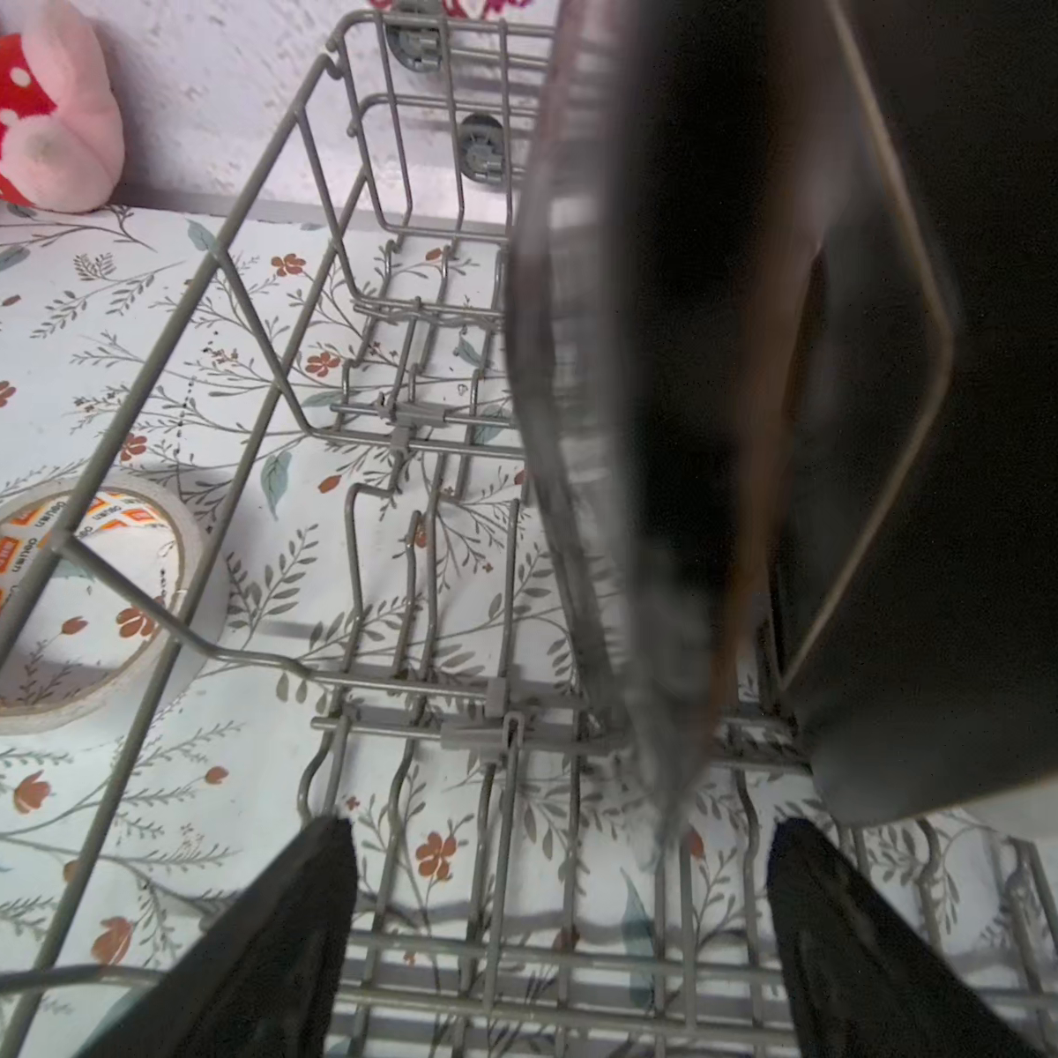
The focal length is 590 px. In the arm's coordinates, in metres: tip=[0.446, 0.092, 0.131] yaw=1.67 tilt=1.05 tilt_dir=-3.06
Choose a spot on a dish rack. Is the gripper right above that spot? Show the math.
Dish rack: at (483, 60)
Going straight down, the gripper lands at: (548, 891)
Error right in the image ≈ -0.034 m
Error up in the image ≈ 0.340 m
Image right, in the arm's axes = (cos(yaw), sin(yaw)) = (cos(1.67), sin(1.67)) = (-0.099, 0.995)
Image up, in the arm's axes = (-sin(yaw), cos(yaw)) = (-0.995, -0.099)
Move = error right * image right + error up * image up = -0.034 * (-0.099, 0.995) + 0.340 * (-0.995, -0.099) = (-0.335, -0.067) m
New position = tip + move = (0.446, 0.092) + (-0.335, -0.067) = (0.111, 0.025) m
Distance to move = sqrt((-0.335)^2 + (-0.067)^2) = 0.342 m
Lined up (within 0.02 m)? 0.342 >= 0.02, so no
